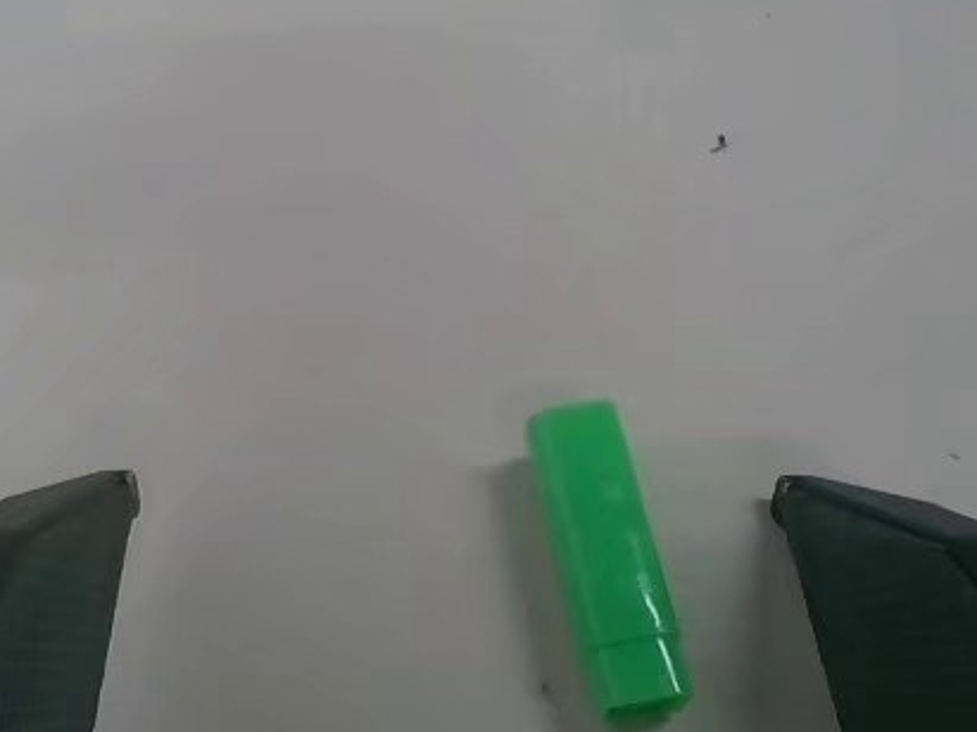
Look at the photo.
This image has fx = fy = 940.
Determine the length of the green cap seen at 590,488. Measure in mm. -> About 32 mm.
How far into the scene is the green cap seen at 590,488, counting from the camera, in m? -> About 0.10 m.
